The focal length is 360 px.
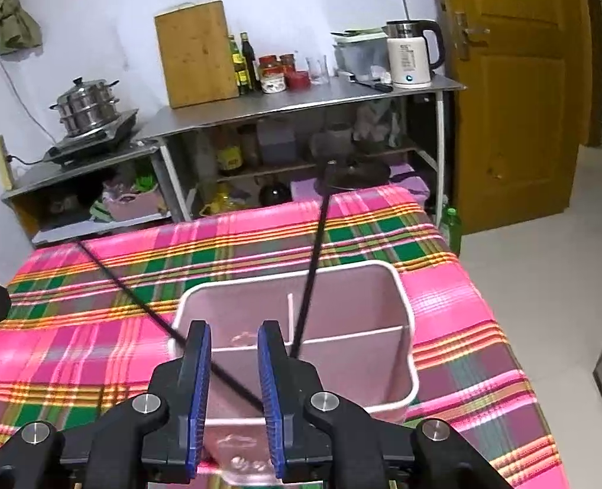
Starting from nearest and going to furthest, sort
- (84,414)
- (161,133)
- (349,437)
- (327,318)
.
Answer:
(349,437) → (327,318) → (84,414) → (161,133)

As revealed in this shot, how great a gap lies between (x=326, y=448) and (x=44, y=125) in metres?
1.93

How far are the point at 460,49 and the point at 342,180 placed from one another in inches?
28.26

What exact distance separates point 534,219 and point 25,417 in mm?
2087

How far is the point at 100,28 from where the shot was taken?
124.7cm

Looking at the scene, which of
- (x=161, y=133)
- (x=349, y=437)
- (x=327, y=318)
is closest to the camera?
(x=349, y=437)

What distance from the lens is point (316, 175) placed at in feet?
5.09

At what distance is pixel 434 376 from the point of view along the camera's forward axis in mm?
315

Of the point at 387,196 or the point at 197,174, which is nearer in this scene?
the point at 387,196

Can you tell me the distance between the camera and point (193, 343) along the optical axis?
4.03 inches

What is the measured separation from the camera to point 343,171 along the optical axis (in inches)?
55.43

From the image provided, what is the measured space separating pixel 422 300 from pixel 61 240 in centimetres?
143.4

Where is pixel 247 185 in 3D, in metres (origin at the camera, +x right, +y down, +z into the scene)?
(-0.246, -0.273, 1.670)

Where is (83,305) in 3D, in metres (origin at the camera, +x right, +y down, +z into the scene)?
(-0.315, 0.092, 0.461)

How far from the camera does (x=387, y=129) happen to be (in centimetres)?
150.1

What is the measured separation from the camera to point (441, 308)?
38.3 cm

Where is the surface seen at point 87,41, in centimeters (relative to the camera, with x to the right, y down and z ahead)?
(-92.9, -95.1, 126.5)

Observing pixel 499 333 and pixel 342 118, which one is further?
pixel 342 118

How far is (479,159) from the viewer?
141.0 cm

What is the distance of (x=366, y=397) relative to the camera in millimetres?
260

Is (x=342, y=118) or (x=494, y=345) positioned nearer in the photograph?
(x=494, y=345)

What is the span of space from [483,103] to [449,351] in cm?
130.2

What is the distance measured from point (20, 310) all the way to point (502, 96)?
170.4 centimetres
